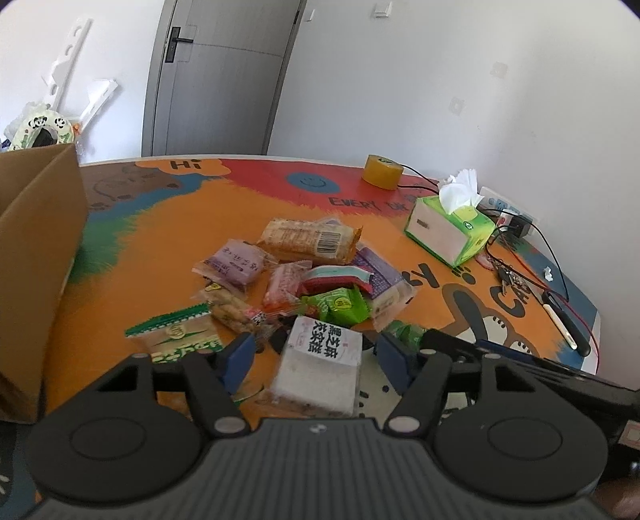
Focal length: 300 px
Assuming the camera doesn't move, which way should the tissue box at 450,228 be pushed sideways so it sits in the horizontal centre of the image?
left
Seen from the wrist camera, is moving the tissue box at 450,228 toward the bright green pouch a move to the right or to the left?
left
is the long orange biscuit pack at 308,238 left or right of the tissue box at 450,228 in this picture?
left
In the photo, is the green-and-white wafer pack at 180,334 right or left of the tissue box at 450,228?
left
Does the tissue box at 450,228 have to move farther from or closer to the camera to get to the purple pack at 234,266?
closer
